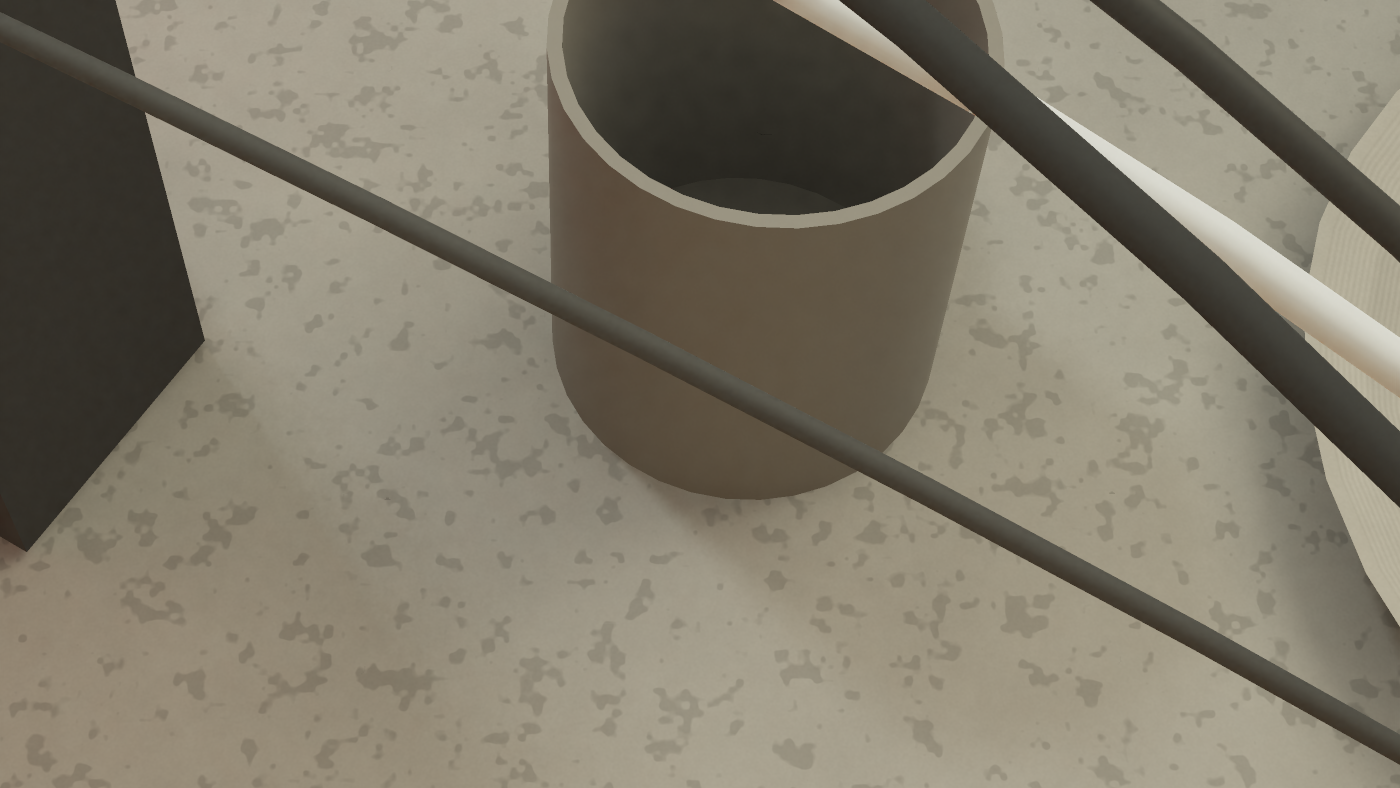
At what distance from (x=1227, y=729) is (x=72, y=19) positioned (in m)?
0.277

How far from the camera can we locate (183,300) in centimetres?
51.0

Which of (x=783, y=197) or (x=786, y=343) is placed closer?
(x=786, y=343)

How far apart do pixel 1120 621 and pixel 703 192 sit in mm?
143

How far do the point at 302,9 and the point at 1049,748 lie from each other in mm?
264

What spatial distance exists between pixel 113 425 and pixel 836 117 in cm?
17.7

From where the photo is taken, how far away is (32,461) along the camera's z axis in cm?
48.2

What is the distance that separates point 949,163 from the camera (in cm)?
43.5

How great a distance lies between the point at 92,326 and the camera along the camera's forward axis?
0.478 meters

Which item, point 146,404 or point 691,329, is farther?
point 146,404

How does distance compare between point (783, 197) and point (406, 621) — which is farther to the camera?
point (783, 197)

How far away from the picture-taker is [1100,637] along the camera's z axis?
1.649ft

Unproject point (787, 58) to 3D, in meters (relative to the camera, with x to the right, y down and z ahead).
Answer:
(0.020, -0.075, 0.517)

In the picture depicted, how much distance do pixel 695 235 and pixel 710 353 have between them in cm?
4.0

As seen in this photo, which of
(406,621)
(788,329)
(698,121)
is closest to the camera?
(788,329)

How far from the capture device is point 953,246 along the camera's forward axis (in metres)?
0.470

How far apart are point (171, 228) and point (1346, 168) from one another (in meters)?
0.287

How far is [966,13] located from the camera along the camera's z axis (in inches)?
18.22

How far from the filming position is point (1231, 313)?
0.189 metres

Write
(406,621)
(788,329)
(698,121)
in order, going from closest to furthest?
(788,329) → (406,621) → (698,121)

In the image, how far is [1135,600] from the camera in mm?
259

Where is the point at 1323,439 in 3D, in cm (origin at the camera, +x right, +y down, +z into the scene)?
(13.7, 1.0, 50.4)

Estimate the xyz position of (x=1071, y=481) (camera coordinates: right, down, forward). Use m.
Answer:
(0.084, 0.020, 0.522)
